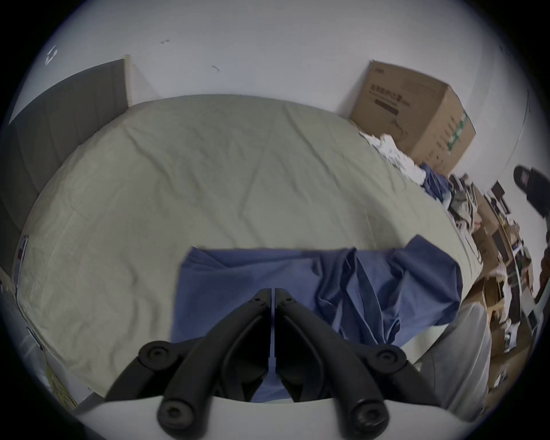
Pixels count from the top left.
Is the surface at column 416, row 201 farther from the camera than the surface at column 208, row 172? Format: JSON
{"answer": true}

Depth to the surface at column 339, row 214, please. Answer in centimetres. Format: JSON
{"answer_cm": 26.7}

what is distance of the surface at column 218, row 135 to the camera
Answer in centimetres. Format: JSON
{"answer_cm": 36.2}

